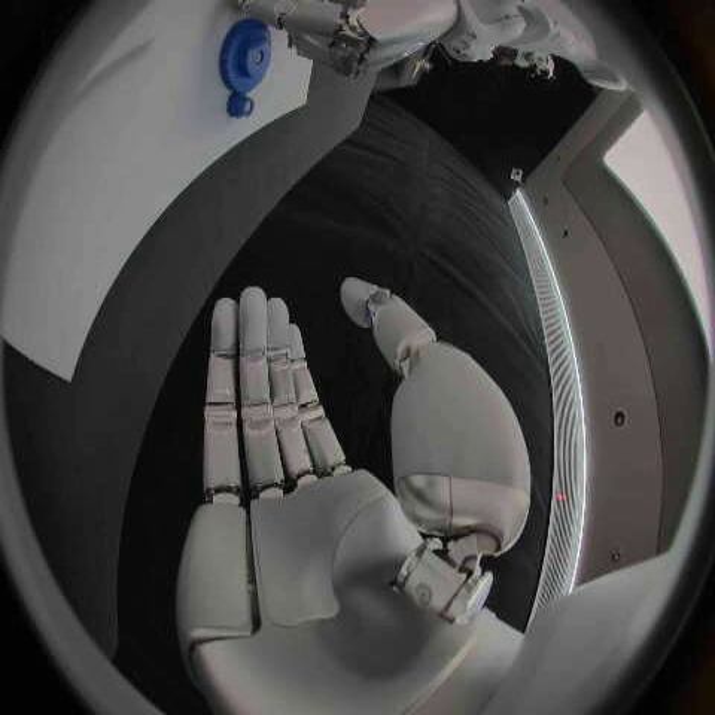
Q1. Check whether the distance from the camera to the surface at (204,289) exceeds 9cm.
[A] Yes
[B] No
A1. [A]

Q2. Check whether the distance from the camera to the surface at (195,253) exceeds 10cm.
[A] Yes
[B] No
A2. [A]

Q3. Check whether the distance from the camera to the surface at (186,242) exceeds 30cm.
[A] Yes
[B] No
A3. [B]

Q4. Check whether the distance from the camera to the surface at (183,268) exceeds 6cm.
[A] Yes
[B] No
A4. [A]

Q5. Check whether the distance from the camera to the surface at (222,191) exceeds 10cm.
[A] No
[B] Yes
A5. [B]

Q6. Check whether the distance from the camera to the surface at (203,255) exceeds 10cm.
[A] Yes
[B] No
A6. [A]

